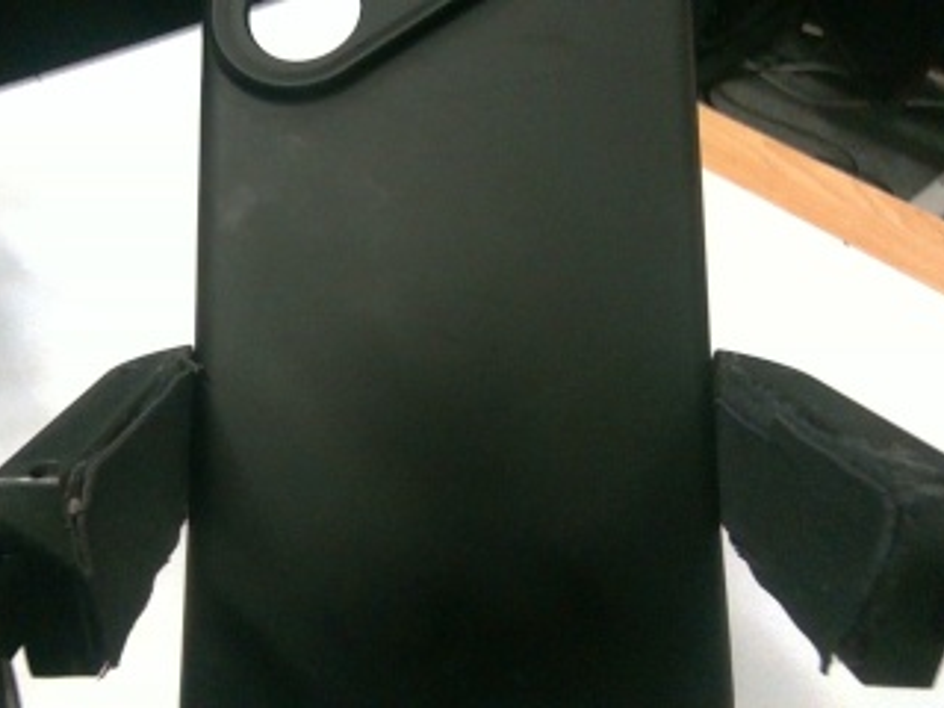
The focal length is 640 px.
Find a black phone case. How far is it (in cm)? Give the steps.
Location: (455, 553)
Edge pixels: (199, 354), (709, 354)
Apparent size = 709 − 199 = 510 px
Physical size ≈ 7.3 cm
Distance from the camera = focal length × physical size / apparent size = 640 × 7.3 / 510 = 9.2 cm
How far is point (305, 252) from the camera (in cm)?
9.5
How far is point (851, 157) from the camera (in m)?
1.46
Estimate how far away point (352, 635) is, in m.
0.09
